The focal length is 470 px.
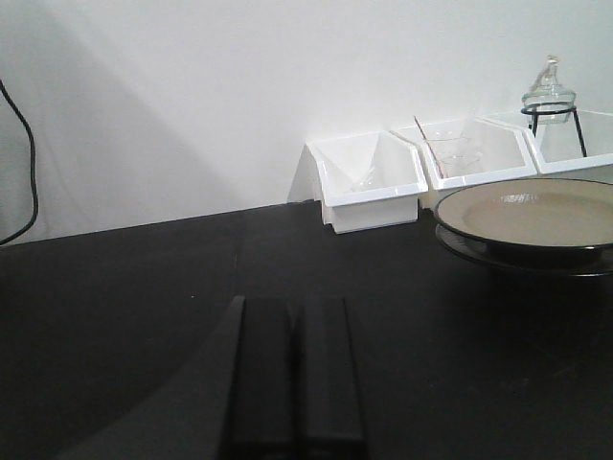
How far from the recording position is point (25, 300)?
66.2cm

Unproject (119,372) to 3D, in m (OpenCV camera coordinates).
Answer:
(-0.171, 0.157, 0.465)

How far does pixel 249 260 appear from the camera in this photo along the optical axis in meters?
0.679

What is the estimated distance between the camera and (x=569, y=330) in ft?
1.404

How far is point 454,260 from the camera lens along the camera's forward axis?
59.1 cm

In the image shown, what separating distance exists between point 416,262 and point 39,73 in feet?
2.297

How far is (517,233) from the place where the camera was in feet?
1.756

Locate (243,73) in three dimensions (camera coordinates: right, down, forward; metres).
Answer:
(-0.091, -0.244, 0.849)

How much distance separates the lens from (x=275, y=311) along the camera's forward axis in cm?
10.7

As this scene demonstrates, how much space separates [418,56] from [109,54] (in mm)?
542

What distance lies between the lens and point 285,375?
0.287 ft

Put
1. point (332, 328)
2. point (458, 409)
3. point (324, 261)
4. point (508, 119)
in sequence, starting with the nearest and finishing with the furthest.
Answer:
point (332, 328), point (458, 409), point (324, 261), point (508, 119)

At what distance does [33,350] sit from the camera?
0.530 meters

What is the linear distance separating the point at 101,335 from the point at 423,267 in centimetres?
38.5

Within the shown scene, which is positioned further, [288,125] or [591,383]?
[288,125]

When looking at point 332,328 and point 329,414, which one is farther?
point 332,328

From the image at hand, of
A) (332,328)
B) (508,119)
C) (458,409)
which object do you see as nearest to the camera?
(332,328)

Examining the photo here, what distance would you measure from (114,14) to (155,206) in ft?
1.116

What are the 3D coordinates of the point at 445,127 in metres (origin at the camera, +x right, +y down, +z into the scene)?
(0.282, -0.155, 0.893)

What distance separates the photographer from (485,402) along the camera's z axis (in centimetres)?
35.8

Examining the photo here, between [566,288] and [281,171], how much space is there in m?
0.536

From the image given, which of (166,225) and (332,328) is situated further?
(166,225)

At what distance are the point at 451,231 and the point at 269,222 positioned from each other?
382 mm
